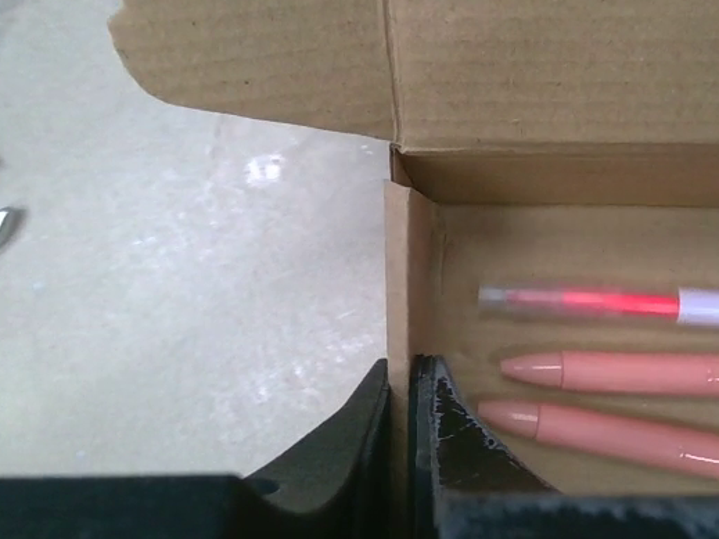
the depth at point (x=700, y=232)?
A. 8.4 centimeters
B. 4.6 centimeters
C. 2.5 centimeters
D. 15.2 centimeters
D.
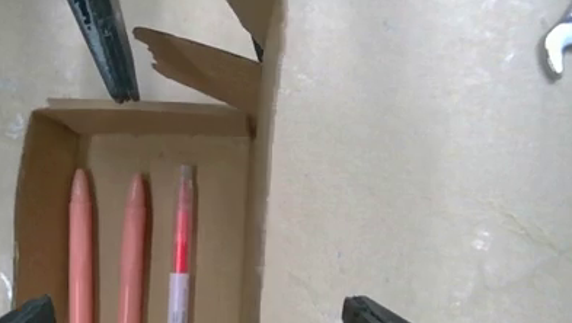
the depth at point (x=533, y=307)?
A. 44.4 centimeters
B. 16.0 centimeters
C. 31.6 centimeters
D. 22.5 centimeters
C.
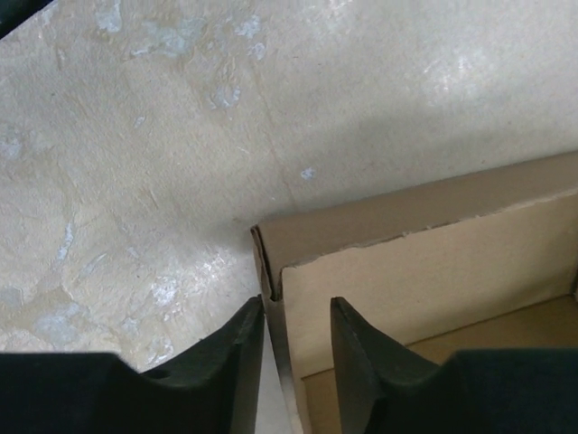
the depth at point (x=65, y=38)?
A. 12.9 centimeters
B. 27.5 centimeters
A.
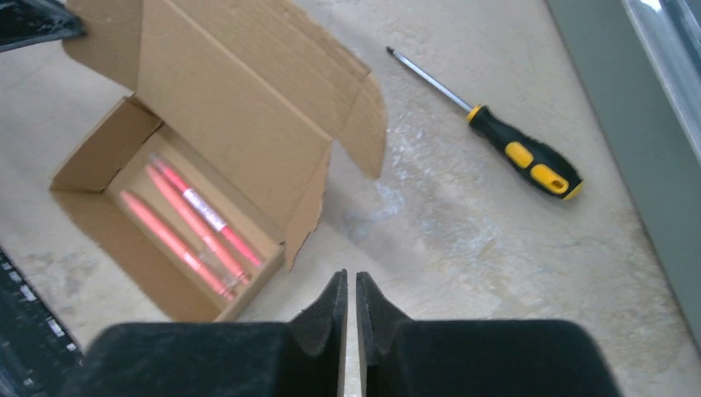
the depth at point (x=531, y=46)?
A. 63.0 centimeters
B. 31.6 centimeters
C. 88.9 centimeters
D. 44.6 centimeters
B.
